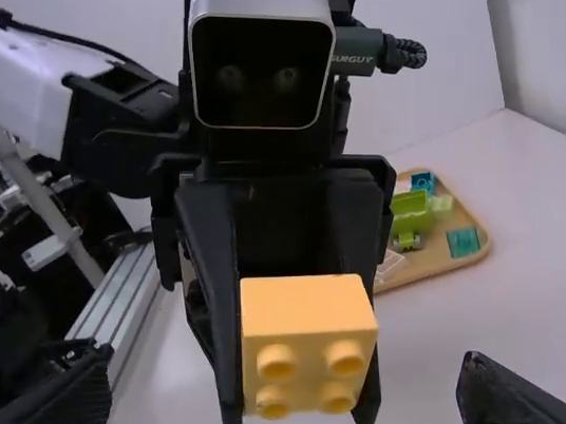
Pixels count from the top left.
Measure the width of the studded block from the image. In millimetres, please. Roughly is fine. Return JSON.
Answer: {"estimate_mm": 31}
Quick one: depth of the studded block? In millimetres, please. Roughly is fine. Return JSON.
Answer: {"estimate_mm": 96}
